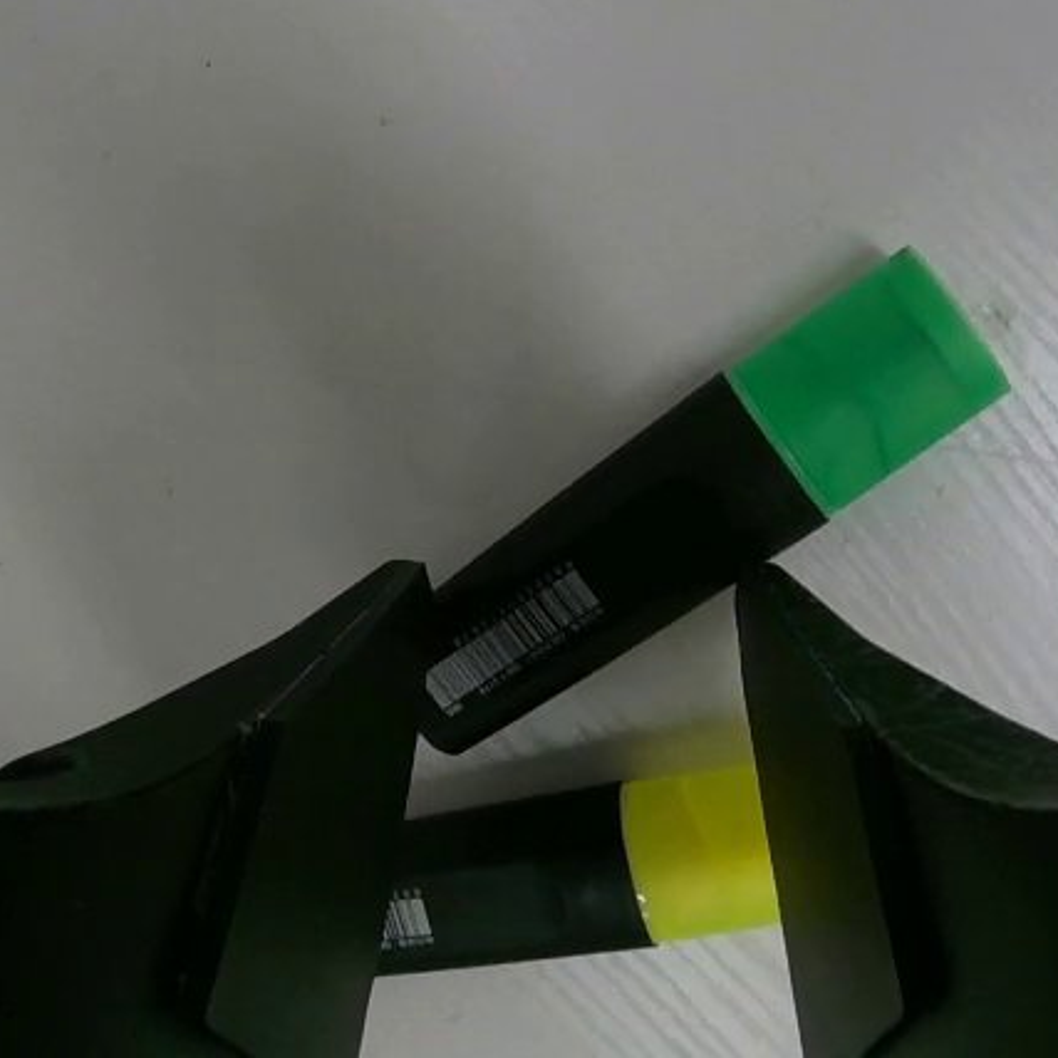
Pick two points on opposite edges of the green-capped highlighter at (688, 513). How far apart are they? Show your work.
True size ~ 2.6 cm
Edge pixels: (635, 436), (733, 580)
Apparent size = sqrt((733 - 635)**2 + (580 - 436)**2) = 174 px
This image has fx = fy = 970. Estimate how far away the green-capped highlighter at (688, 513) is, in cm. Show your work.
Depth = focal length * true size / apparent size = 970 * 2.6 / 174 = 14.5 cm
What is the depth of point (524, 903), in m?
0.154
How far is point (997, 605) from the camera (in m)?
0.154
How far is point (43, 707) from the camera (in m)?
0.174
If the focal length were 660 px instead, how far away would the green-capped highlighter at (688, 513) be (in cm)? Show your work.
Depth = focal length * true size / apparent size = 660 * 2.6 / 174 = 9.9 cm
